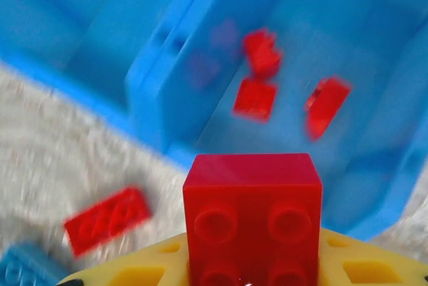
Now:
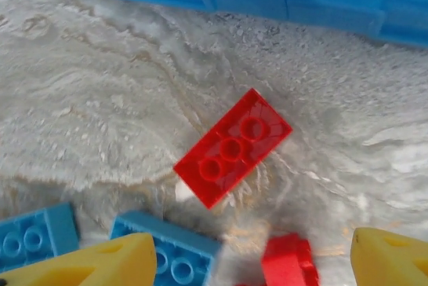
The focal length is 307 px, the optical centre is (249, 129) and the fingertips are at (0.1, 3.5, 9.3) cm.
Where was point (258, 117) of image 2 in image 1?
[130, 204]
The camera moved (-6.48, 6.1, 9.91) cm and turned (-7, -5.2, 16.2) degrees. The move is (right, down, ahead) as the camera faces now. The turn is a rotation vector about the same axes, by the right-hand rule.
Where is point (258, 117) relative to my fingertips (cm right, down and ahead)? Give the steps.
In image 1: (130, 204)
Lens distortion: small
With the camera's turn undone = (130, 204) rotated by (7, 5.2, -16.2) degrees = (182, 189)
Shift in x = 182 - 258 = -76 px
Pixels from centre = 182 - 249 = -67 px
Depth = (focal length × move right - pixels from centre × move ahead) / shift = (307 × (-6.48) - (-67) × 9.91) / (-76) = (-1989.36 - (-663.97)) / (-76) = -1325.39 / (-76) = 17.4 cm
Right of the camera = (x - centre x) × depth / focal length = (258 - 249) × 17.4 / 307 = 0.5 cm
Down from the camera = (y - centre y) × depth / focal length = (117 - 129) × 17.4 / 307 = -0.7 cm
Offset = (right, down, depth) - fingertips = (0.5, -0.7, 17.4) - (0.1, 3.5, 9.3) = (0.4, -4.2, 8.1) cm
Between the fingers? no
